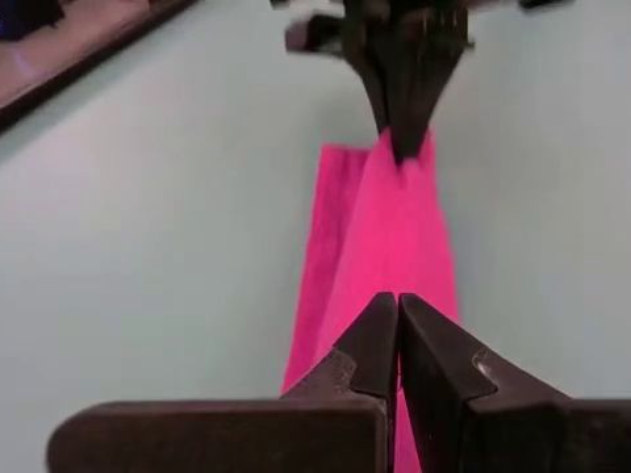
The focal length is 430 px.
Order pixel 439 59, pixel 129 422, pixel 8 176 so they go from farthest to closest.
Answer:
pixel 8 176 → pixel 439 59 → pixel 129 422

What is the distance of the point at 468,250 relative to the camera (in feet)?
0.85

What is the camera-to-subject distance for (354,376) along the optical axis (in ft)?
0.21

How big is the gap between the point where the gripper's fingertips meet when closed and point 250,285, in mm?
150

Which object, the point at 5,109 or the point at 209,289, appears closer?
the point at 209,289

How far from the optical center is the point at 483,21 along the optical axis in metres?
0.49

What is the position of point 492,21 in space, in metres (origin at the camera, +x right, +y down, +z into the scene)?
(0.210, -0.255, 0.487)

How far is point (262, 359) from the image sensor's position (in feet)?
0.71

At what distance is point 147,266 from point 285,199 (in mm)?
96

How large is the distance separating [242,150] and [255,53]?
17.6 centimetres

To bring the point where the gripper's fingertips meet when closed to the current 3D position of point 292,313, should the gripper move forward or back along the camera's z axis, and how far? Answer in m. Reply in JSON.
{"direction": "forward", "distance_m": 0.123}

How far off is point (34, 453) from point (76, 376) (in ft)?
0.12

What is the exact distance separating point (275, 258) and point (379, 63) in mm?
129

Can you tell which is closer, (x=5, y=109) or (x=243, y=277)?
(x=243, y=277)

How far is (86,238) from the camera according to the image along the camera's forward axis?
287mm

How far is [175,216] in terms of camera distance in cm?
29.5

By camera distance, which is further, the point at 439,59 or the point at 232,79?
the point at 232,79

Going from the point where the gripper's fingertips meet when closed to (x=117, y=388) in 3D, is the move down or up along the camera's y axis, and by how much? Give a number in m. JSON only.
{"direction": "down", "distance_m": 0.055}

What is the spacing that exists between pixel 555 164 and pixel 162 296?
0.921ft

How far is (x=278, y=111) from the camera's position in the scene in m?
0.38

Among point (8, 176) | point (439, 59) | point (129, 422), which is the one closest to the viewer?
point (129, 422)

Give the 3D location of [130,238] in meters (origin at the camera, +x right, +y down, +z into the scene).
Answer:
(-0.118, 0.001, 0.286)

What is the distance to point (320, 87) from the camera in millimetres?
395

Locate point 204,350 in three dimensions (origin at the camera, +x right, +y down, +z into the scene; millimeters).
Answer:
(-56, 58, 224)

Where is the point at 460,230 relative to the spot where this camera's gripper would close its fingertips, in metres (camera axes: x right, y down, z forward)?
(0.074, -0.024, 0.161)

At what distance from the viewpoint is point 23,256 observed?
0.28 meters

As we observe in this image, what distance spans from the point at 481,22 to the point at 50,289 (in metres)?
0.50
